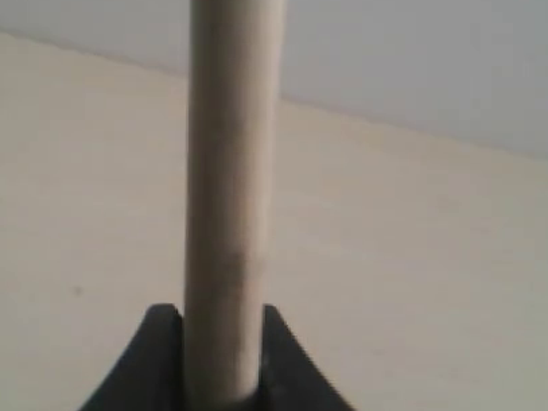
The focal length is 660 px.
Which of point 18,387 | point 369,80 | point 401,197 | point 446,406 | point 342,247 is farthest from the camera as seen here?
point 369,80

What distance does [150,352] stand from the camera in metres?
0.10

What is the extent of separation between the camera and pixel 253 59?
73 mm

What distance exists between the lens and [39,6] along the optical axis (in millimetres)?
436

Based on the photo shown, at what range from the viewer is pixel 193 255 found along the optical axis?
8.2 cm

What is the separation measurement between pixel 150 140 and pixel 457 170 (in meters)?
0.23

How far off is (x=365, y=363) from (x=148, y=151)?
0.572 feet

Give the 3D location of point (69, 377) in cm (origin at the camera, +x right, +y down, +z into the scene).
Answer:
(-8.0, 6.7, 25.7)

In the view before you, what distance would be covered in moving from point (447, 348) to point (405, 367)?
31mm

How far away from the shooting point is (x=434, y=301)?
1.202ft

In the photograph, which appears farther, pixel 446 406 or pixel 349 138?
pixel 349 138

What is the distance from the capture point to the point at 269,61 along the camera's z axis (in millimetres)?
74

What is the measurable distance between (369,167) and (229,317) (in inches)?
15.14

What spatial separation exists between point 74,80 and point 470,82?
0.28 meters

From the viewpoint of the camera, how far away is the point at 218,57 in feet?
0.24

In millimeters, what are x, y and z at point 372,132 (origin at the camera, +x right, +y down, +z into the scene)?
(73, -55, 503)

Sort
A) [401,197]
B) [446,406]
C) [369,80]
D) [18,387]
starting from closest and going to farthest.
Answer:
1. [18,387]
2. [446,406]
3. [401,197]
4. [369,80]

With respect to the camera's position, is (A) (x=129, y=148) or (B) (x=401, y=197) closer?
(A) (x=129, y=148)

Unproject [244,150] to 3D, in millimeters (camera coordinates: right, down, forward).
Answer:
(-3, -6, 76)

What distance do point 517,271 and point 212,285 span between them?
1.198ft

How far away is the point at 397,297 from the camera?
1.177 ft

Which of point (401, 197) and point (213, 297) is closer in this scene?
point (213, 297)

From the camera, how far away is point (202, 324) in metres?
0.08
